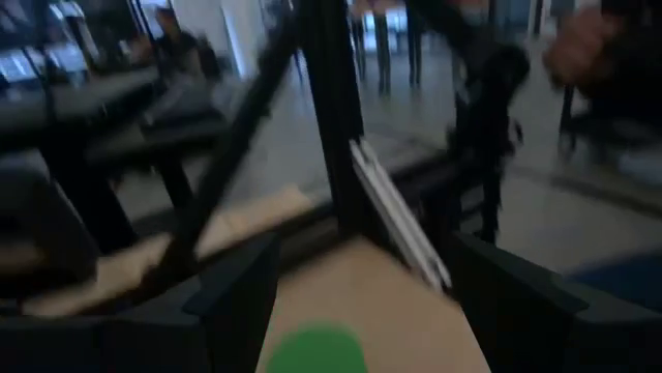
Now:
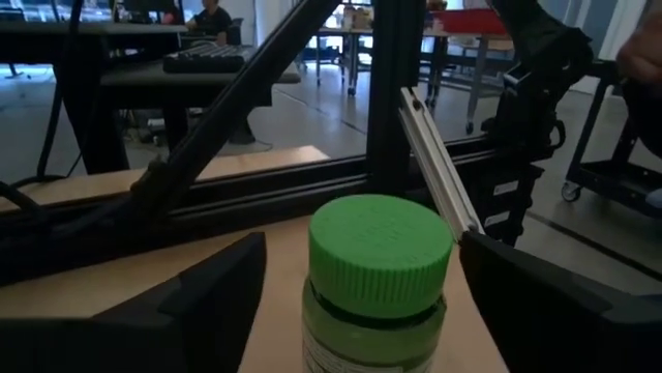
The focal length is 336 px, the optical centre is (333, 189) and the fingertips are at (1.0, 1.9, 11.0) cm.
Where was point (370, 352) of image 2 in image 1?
out of view
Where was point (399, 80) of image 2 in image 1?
[347, 136]
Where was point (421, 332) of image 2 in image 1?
out of view
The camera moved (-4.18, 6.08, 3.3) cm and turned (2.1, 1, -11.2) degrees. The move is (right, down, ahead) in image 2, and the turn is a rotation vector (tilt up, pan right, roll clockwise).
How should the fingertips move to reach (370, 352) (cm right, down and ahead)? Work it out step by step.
Same point in image 1: out of view, so can't triangulate
Depth by eye ≈ 9.0 cm
Right of the camera = (x − centre x) × depth / focal length = (370 − 333) × 9.0 / 336 = 1.0 cm
Down from the camera = (y − centre y) × depth / focal length = (352 − 189) × 9.0 / 336 = 4.4 cm
From the fingertips = (right, down, depth) − fingertips = (1.0, 4.4, 9.0) − (1.0, 1.9, 11.0) = (0.0, 2.5, -2.0) cm
Would closing now pinch that exact spot? maybe
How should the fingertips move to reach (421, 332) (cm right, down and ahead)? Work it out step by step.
Same point in image 1: out of view, so can't triangulate
Depth by eye ≈ 9.0 cm
Right of the camera = (x − centre x) × depth / focal length = (421 − 333) × 9.0 / 336 = 2.4 cm
Down from the camera = (y − centre y) × depth / focal length = (332 − 189) × 9.0 / 336 = 3.8 cm
From the fingertips = (right, down, depth) − fingertips = (2.4, 3.8, 9.0) − (1.0, 1.9, 11.0) = (1.4, 1.9, -2.0) cm
Would closing now pinch that exact spot? maybe
